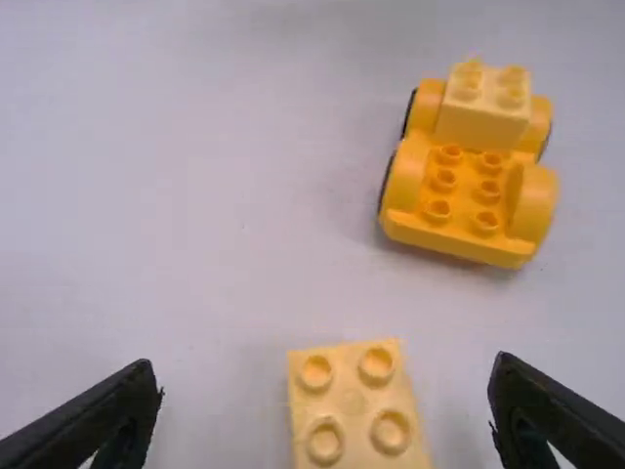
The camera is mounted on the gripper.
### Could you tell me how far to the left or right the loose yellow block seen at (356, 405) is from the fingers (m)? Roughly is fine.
right 0.01 m

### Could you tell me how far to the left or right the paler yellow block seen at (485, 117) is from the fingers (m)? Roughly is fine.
right 0.06 m

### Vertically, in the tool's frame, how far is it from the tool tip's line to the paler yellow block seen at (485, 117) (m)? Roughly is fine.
up 0.05 m

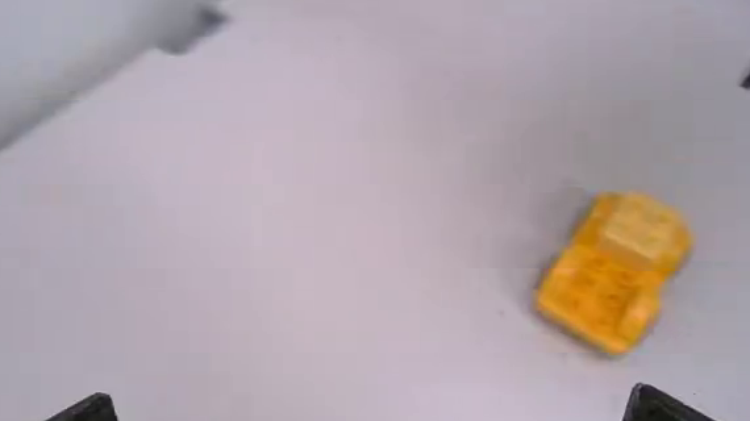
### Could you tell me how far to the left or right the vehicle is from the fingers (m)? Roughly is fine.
right 0.13 m

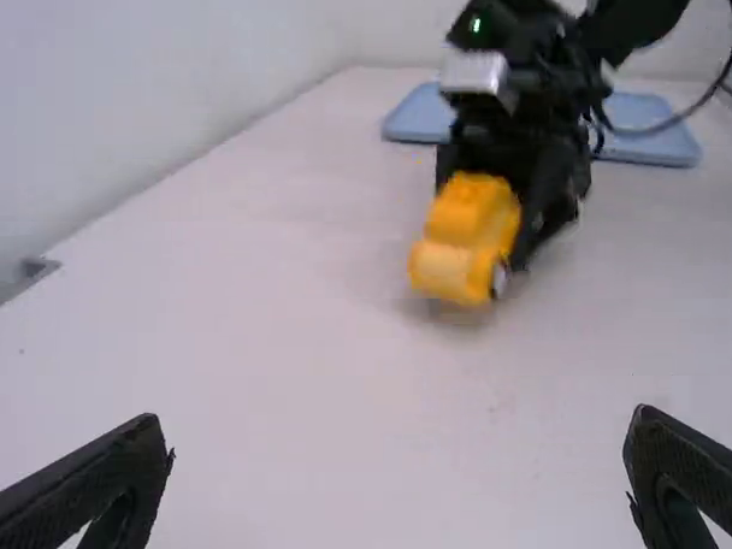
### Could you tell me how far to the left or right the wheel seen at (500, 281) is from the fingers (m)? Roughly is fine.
right 0.06 m

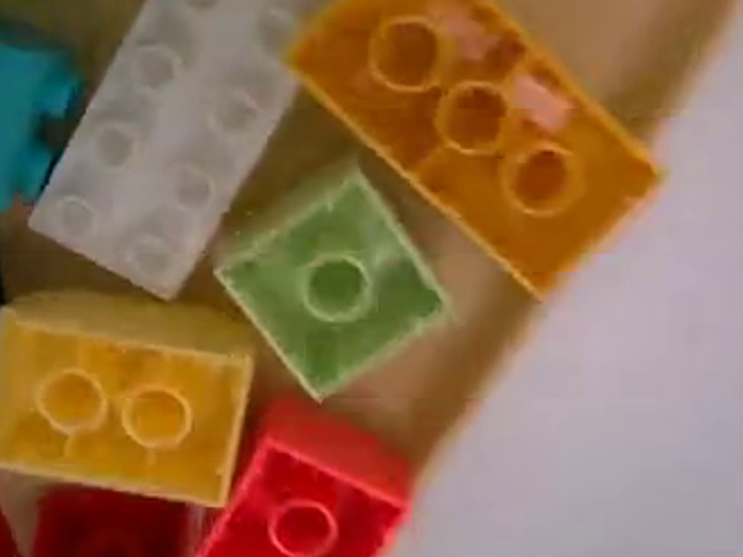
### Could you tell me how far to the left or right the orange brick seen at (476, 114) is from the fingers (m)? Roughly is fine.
right 0.03 m

